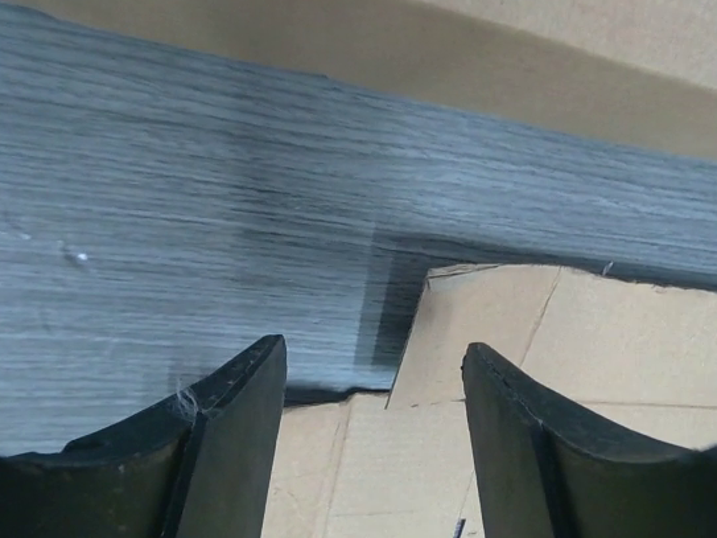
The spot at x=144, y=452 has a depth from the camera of 6.7 cm.
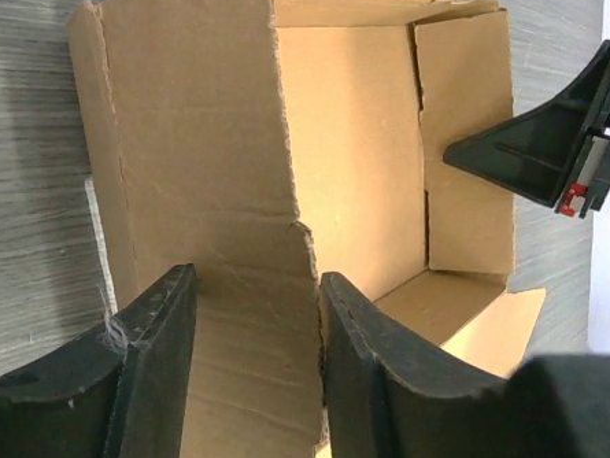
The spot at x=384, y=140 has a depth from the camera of 35.3 cm.
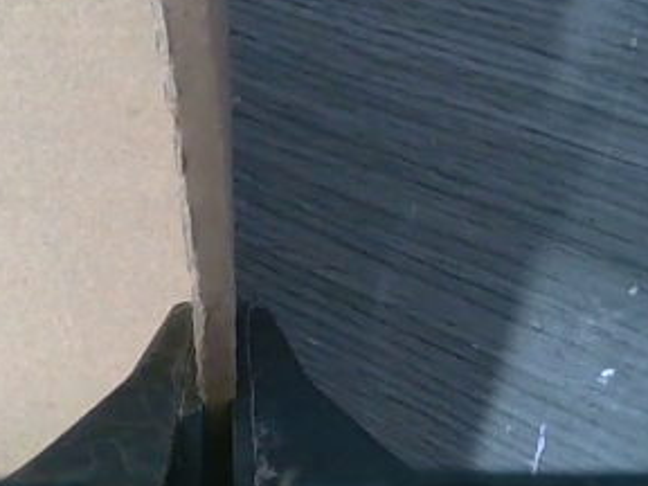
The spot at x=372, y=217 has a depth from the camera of 18.5 cm.
